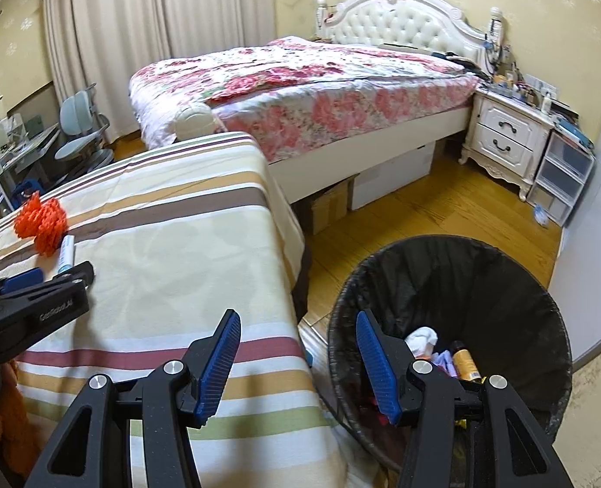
Operator: Could you estimate how far the white nightstand at (511, 138) is from the camera? Write numbers in words.
Robot: one hundred fourteen centimetres
Operator: Is the floral bed at (320, 85) farther from the camera than the black-lined trash bin at (511, 273)?
Robot: yes
Operator: Which is at less depth: the spot at pixel (287, 377) or the spot at pixel (483, 111)?
Robot: the spot at pixel (287, 377)
Operator: Need the farther of the spot at pixel (139, 367) and the spot at pixel (205, 46) from the camera.
Robot: the spot at pixel (205, 46)
Operator: What's the depth of the spot at pixel (103, 226) in this frame? Write numbers in words.
Robot: twenty-two centimetres
Operator: Depth to the spot at pixel (317, 248), please. Write numbers in words.
Robot: one hundred seven centimetres
Operator: If I'm looking through this camera, how far away is the spot at pixel (512, 247)? Write numbers in words.
Robot: one hundred centimetres
